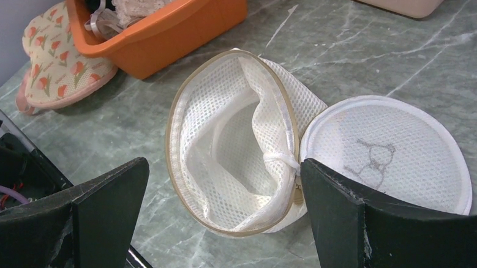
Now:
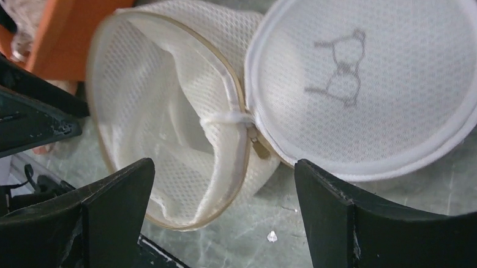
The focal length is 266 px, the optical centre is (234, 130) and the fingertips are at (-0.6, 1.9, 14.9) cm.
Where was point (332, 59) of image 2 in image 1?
[367, 155]
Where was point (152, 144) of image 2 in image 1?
[199, 156]
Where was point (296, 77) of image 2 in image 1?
[339, 156]
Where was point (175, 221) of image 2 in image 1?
[214, 223]
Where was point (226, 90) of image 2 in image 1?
[287, 141]
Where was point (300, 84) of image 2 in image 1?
[341, 162]
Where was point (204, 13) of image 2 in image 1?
[291, 83]
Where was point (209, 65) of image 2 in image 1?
[280, 118]
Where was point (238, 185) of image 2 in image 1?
[284, 214]
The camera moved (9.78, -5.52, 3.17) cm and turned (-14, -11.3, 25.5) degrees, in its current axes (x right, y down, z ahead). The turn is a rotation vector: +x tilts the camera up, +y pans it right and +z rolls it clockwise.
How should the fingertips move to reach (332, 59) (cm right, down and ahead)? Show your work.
Same point in image 1: (367, 155)
Lens distortion: small
Without the rotation = (367, 155) rotated by (14, 11.3, -25.5) degrees = (428, 7)
Disparity in x = 428 − 332 = 96 px
Pixels from centre = 428 − 234 = 194 px
Depth = (focal length × move right − pixels from centre × move ahead) ÷ disparity = (266 × 9.78 − 194 × 3.17) ÷ 96 = (2601.48 − 614.98) ÷ 96 = 1986.5 ÷ 96 = 20.7 cm
Right of the camera = (x − centre x) × depth ÷ focal length = (332 − 234) × 20.7 ÷ 266 = 7.6 cm
Down from the camera = (y − centre y) × depth ÷ focal length = (59 − 130) × 20.7 ÷ 266 = -5.5 cm
From the fingertips = (right, down, depth) − fingertips = (7.6, -5.5, 20.7) − (-0.6, 1.9, 14.9) = (8.2, -7.4, 5.8) cm
If I closed now, would that point be between the fingertips? no
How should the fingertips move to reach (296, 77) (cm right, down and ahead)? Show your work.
Same point in image 1: (339, 156)
Lens distortion: small
Without the rotation = (339, 156) rotated by (14, 11.3, -25.5) degrees = (394, 24)
Disparity in x = 394 − 296 = 98 px
Pixels from centre = 394 − 234 = 160 px
Depth = (focal length × move right − pixels from centre × move ahead) ÷ disparity = (266 × 9.78 − 160 × 3.17) ÷ 98 = (2601.48 − 507.2) ÷ 98 = 2094.28 ÷ 98 = 21.4 cm
Right of the camera = (x − centre x) × depth ÷ focal length = (296 − 234) × 21.4 ÷ 266 = 5.0 cm
Down from the camera = (y − centre y) × depth ÷ focal length = (77 − 130) × 21.4 ÷ 266 = -4.3 cm
From the fingertips = (right, down, depth) − fingertips = (5.0, -4.3, 21.4) − (-0.6, 1.9, 14.9) = (5.6, -6.2, 6.5) cm
If I closed now, would that point be between the fingertips? no
